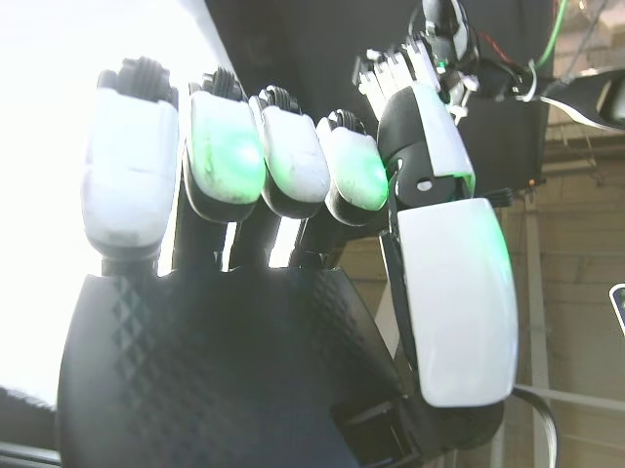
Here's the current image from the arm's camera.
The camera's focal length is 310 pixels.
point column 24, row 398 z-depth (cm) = 34.2
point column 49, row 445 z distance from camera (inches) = 14.0
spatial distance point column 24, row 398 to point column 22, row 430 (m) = 0.037
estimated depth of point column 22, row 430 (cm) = 33.9
